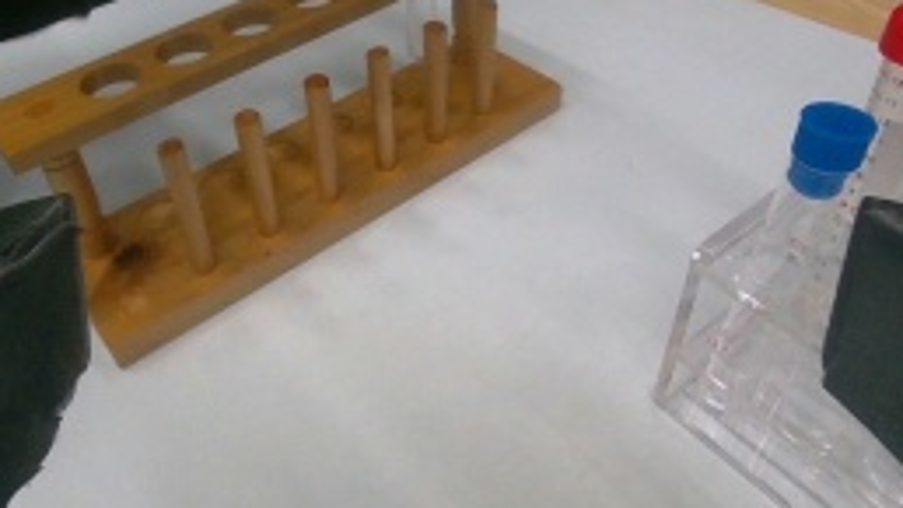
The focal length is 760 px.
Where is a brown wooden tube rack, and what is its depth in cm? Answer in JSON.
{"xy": [183, 250], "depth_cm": 30.6}
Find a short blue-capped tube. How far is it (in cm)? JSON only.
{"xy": [838, 127], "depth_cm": 17.7}
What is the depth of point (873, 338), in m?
0.082
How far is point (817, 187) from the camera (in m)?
0.184
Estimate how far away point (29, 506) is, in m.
0.243
